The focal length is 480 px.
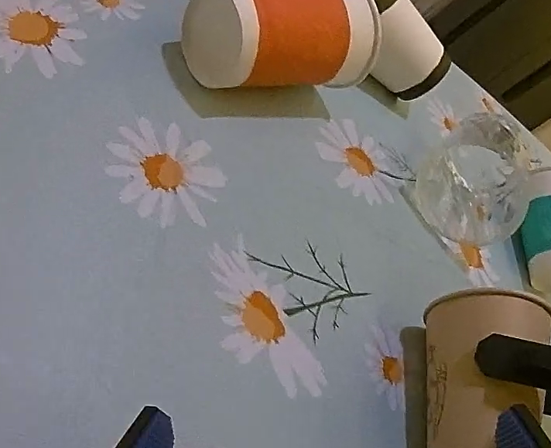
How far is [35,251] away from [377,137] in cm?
23.6

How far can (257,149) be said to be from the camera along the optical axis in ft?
0.82

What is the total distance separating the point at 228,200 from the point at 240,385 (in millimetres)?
86

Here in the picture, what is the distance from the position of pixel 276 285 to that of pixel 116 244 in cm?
7.4

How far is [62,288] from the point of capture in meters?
0.16

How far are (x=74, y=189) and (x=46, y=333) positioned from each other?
0.06 meters

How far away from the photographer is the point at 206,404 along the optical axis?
16.7cm

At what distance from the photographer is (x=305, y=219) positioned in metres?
0.24

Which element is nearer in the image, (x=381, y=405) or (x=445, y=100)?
(x=381, y=405)

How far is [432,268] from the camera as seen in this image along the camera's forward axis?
0.29 m

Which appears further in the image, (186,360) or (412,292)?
(412,292)

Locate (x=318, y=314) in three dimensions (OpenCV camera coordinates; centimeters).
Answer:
(2.0, 4.2, 21.8)

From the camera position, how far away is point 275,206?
0.24 meters

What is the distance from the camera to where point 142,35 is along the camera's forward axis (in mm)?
243

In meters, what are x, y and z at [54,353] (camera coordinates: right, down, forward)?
(-0.076, 0.041, 0.146)

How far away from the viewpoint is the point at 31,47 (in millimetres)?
198

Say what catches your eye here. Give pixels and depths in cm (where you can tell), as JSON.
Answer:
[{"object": "orange cup", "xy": [285, 32], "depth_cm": 22.4}, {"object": "daisy tablecloth", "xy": [25, 203], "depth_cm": 16.5}, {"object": "glass mug", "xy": [471, 187]}]

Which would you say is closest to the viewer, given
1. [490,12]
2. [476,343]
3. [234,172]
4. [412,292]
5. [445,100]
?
[476,343]
